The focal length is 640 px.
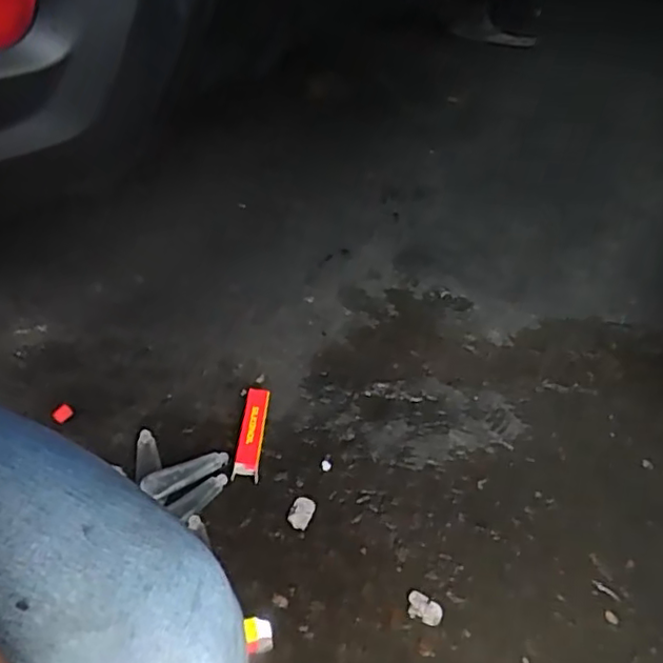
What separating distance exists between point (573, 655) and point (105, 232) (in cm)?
80.9

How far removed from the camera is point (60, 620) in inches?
8.74

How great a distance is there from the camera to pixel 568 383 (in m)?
0.865

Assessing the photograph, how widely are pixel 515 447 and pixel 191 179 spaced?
0.729 meters

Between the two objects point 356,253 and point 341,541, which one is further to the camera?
point 356,253

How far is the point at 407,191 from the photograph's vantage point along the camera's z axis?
3.916 feet

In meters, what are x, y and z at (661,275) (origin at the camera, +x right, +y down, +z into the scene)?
(0.521, -0.089, 1.010)

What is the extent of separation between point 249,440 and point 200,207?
0.524 metres

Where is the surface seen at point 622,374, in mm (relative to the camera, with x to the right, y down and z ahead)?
(397, 58, 873)

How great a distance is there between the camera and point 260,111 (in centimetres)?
125.2

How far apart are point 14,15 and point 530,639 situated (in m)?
0.637

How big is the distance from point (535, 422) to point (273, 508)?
349 mm

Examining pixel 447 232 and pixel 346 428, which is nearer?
pixel 346 428

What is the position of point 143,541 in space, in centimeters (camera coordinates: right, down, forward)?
(-7.5, 8.4, 25.4)

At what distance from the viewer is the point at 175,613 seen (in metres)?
0.239

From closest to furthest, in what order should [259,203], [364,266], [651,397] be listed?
1. [651,397]
2. [364,266]
3. [259,203]

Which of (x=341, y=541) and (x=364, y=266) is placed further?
(x=364, y=266)

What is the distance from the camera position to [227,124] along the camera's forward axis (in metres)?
1.301

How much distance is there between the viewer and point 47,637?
21.8 cm

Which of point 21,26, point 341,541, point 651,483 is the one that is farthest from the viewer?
point 651,483

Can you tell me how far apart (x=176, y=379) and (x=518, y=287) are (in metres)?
0.543

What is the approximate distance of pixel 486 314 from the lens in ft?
3.169

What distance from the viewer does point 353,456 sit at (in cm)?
73.6
